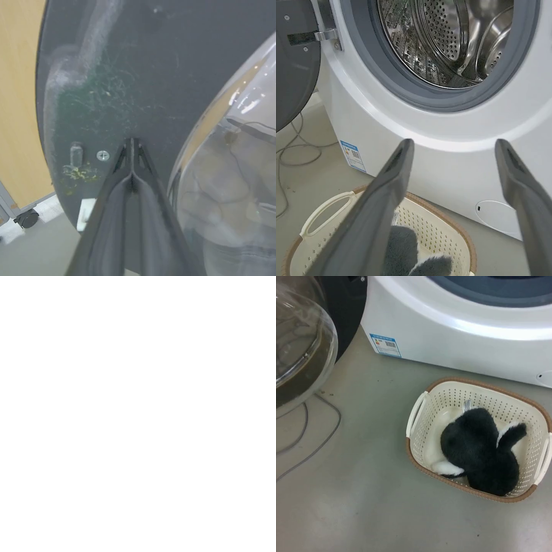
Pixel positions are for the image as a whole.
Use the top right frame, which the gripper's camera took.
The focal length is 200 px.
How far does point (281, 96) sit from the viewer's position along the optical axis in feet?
1.460

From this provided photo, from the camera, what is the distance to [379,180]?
0.287ft

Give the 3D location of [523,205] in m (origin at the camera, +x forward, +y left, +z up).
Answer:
(0.070, -0.040, -0.025)

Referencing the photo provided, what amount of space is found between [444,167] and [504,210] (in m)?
0.161

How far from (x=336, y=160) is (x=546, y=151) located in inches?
27.80

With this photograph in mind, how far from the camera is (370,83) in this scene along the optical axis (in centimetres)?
46.0

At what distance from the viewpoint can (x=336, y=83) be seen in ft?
1.613

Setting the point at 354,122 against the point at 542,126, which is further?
the point at 354,122

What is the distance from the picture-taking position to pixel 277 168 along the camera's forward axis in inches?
31.73

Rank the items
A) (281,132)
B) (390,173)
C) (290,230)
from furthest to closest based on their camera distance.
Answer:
(281,132) > (290,230) > (390,173)

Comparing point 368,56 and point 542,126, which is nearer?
point 542,126

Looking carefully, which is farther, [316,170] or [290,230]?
[316,170]

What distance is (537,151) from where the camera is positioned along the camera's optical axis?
29.8cm

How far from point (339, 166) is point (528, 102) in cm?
67.0

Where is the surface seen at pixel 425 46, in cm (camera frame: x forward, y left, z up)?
(71.3, -4.1, 32.1)

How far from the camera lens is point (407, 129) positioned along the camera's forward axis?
0.469m

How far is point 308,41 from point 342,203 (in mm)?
463

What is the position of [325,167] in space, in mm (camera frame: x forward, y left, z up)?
(785, 308, -102)

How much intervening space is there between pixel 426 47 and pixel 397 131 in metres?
0.396

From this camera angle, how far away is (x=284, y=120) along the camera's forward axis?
47.7 cm

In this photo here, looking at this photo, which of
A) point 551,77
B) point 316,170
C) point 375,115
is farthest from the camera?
point 316,170

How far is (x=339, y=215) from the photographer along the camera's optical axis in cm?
45.1

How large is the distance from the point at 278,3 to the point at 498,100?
0.395m
